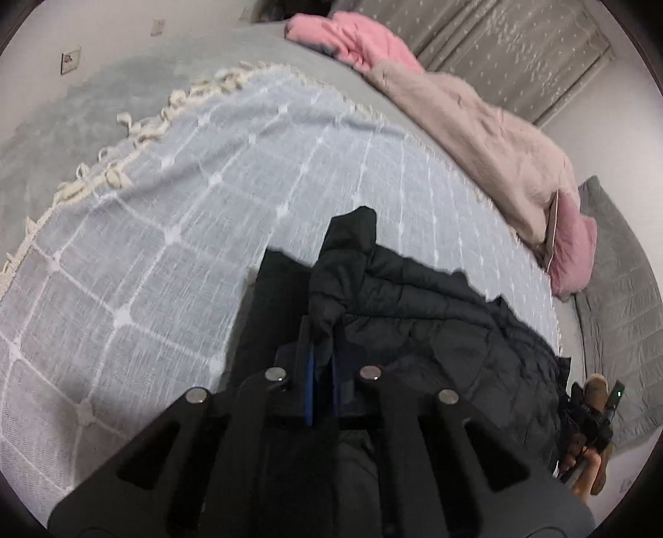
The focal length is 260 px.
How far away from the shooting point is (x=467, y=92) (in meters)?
0.71

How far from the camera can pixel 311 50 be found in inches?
22.69

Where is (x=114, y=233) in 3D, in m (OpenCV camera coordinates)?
(-0.142, -0.022, 0.133)

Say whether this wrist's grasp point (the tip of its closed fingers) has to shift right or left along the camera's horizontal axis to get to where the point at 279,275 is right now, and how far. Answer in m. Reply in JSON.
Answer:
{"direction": "left", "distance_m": 0.028}

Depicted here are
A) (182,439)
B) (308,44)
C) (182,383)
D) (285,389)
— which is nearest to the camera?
(182,439)

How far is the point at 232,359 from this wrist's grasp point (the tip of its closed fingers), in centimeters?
5.9

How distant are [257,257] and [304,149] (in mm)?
165

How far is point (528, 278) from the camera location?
0.57m

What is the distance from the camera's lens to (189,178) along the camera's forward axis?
185mm

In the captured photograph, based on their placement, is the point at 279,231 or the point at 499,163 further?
the point at 499,163

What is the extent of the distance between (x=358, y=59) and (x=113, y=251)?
2.929 ft

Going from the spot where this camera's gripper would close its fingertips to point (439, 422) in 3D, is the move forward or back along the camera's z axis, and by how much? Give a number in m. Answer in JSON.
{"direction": "back", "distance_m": 0.072}

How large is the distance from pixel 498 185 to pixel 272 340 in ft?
2.77

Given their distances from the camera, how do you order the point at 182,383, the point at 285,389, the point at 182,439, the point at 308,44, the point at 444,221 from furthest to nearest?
the point at 308,44, the point at 444,221, the point at 182,383, the point at 285,389, the point at 182,439

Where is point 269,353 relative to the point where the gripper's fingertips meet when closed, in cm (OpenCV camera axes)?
(-2.9, 1.4, 0.6)

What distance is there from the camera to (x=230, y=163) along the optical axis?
215mm

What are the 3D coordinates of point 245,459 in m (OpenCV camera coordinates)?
(-0.018, 0.045, 0.045)

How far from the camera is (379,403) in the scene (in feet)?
0.22

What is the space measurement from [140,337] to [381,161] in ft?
1.23

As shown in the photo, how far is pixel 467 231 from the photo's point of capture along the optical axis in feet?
1.40

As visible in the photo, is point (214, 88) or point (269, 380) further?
point (214, 88)

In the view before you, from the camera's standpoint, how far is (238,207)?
19.7 centimetres

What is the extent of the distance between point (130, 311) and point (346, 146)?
32.6cm

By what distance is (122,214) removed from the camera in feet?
0.46

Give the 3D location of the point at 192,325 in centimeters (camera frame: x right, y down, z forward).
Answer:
(-7.8, 3.6, 13.9)

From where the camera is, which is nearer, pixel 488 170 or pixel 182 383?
pixel 182 383

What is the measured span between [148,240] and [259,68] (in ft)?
1.24
